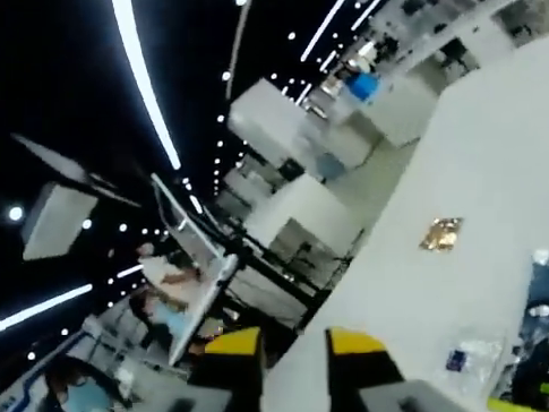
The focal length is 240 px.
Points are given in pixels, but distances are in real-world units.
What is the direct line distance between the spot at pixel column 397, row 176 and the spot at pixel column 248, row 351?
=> 2.49m or so.
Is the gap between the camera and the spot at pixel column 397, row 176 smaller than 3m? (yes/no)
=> yes
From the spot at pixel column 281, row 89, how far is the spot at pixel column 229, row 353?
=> approx 5.33m
